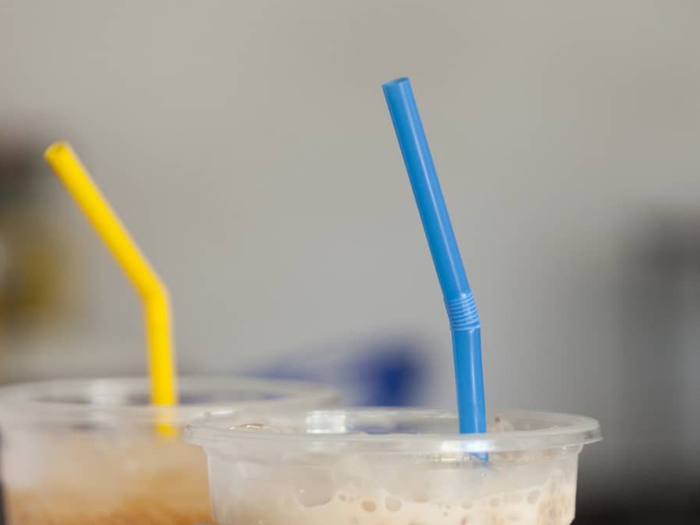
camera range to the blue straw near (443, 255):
50 centimetres
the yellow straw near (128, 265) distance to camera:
59 centimetres
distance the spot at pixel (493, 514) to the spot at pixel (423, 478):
2 centimetres
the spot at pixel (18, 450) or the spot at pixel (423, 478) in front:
The spot at pixel (423, 478)
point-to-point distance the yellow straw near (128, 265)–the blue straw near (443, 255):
12 centimetres
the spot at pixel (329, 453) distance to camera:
49 centimetres
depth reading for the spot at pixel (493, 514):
49 centimetres
